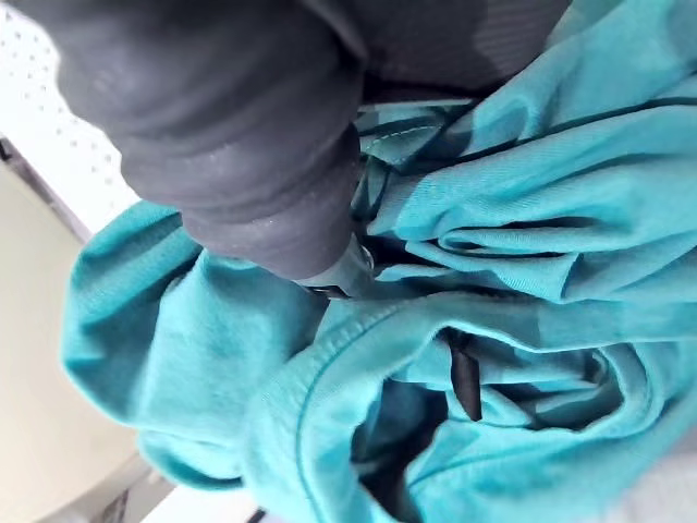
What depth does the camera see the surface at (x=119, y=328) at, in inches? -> Roughly 4.1 in.
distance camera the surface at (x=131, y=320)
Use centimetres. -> The depth is 10.3 cm.
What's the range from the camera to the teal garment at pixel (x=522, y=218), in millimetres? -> Roughly 78 mm from the viewpoint.
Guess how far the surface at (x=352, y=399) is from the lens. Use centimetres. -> Depth: 8.3 cm.
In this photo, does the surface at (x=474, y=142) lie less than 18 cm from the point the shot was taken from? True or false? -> True
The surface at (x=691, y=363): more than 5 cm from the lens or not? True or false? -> True
